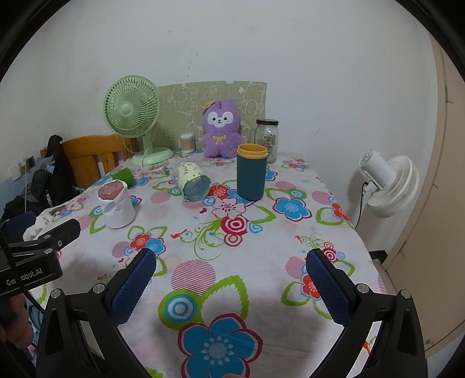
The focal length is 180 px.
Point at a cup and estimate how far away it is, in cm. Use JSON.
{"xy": [252, 155], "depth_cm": 32.2}
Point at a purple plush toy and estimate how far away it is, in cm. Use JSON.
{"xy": [221, 139], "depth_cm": 58.4}
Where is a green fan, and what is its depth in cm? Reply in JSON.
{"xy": [131, 105], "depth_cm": 43.7}
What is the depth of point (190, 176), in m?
0.347
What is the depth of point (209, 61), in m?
0.531
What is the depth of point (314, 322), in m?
0.150
